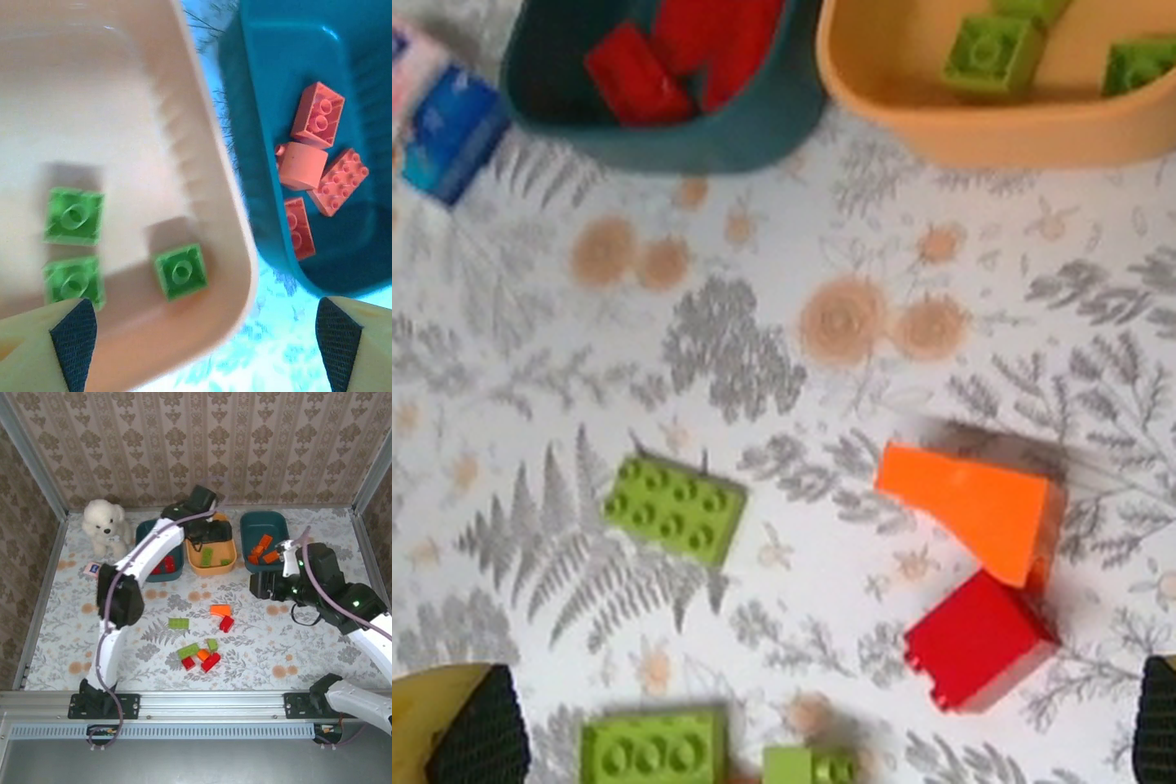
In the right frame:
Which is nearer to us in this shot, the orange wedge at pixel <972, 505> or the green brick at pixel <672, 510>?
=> From the camera's viewpoint, the closer of the orange wedge at pixel <972, 505> and the green brick at pixel <672, 510> is the orange wedge.
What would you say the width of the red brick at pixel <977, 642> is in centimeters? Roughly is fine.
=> To grasp the red brick at pixel <977, 642>, the gripper must open about 4cm.
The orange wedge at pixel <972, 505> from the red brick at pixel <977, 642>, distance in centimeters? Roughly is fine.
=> Measured in 3D, the distance from the orange wedge at pixel <972, 505> to the red brick at pixel <977, 642> is 5cm.
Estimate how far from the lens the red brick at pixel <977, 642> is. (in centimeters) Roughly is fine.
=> The estimated depth of the red brick at pixel <977, 642> from the camera is 34cm.
